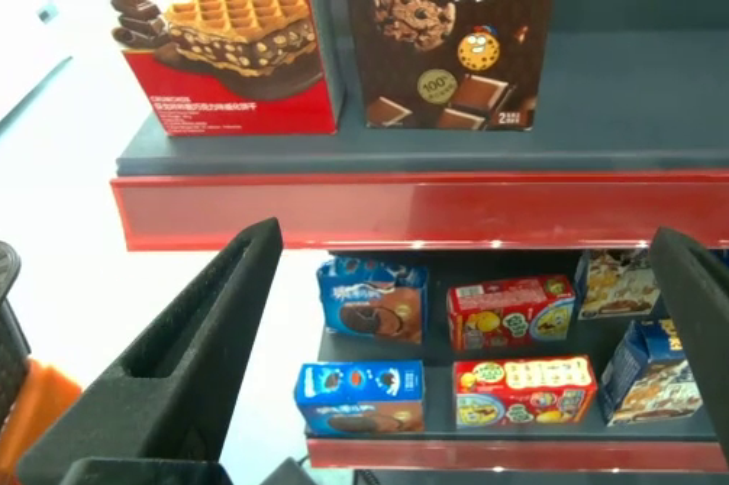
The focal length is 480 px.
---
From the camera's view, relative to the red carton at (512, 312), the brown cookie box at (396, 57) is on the left.
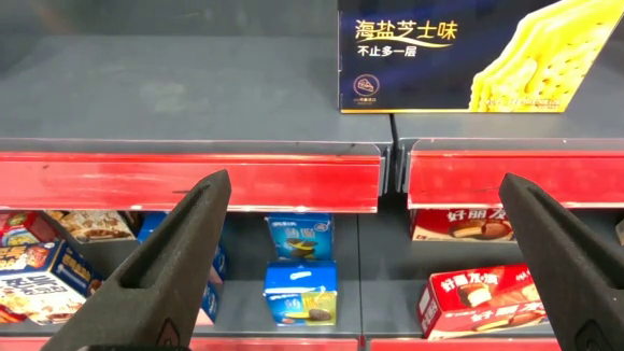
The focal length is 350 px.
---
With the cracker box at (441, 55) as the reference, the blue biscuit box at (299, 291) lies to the left in the picture.
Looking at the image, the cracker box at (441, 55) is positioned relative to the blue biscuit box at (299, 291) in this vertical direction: up.
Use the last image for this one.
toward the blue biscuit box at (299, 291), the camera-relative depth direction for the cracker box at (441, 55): farther
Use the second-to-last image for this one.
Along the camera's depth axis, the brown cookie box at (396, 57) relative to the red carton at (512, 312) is closer.
